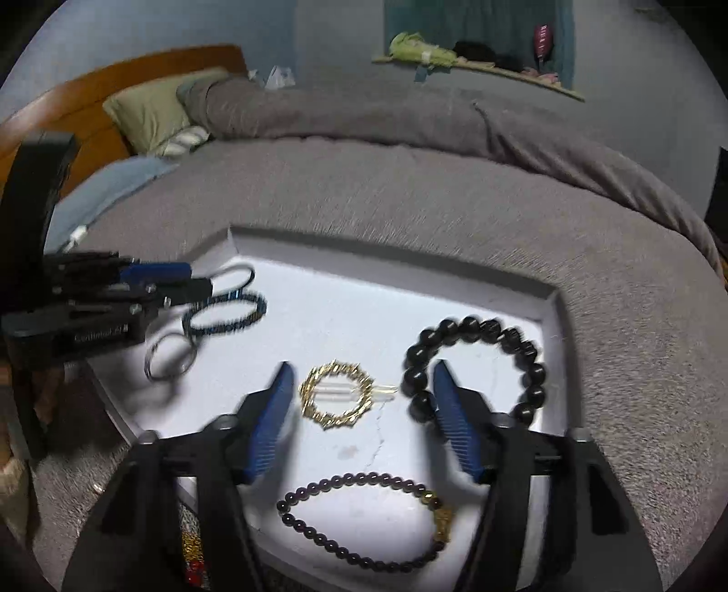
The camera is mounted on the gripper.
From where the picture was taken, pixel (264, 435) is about 0.076 meters away.
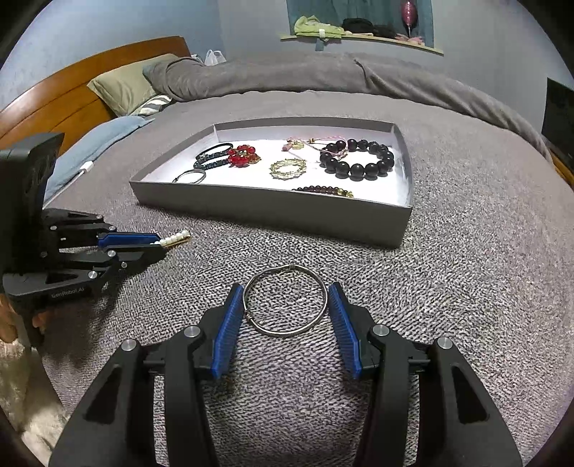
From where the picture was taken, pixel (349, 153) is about 0.247 meters away.
